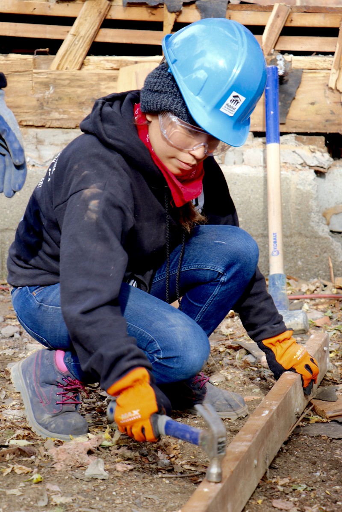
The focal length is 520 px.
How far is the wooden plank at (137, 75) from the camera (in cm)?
418.8
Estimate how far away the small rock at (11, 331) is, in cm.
338.3
